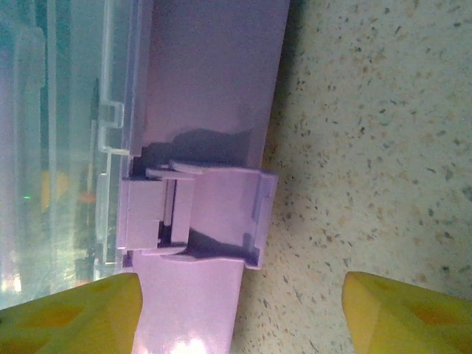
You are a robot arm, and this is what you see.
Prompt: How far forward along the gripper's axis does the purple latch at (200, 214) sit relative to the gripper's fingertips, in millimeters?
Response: 43 millimeters.

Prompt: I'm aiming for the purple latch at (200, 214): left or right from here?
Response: Left.

